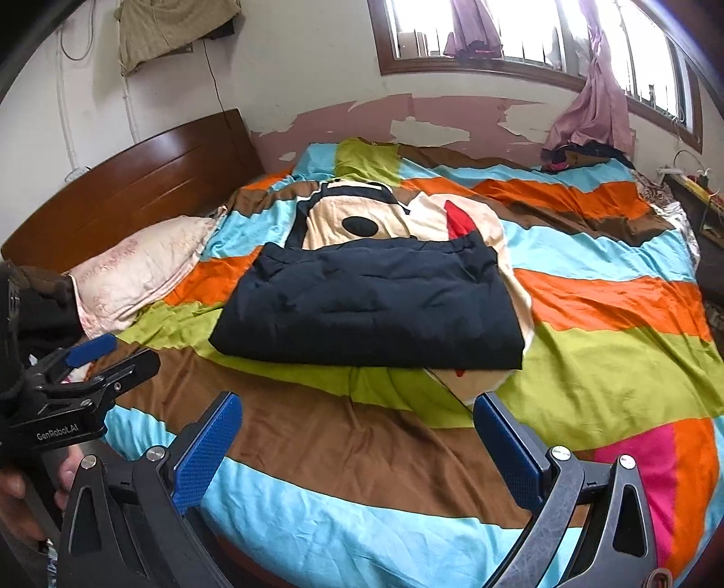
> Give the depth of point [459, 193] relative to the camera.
80.7 cm
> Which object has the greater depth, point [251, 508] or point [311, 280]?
point [311, 280]
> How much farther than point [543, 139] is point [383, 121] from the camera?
26.1 cm
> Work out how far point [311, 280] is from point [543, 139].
121.9 cm
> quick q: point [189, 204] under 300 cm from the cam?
yes
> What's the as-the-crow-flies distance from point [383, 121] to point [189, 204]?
102.4 cm
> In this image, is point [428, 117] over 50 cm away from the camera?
yes
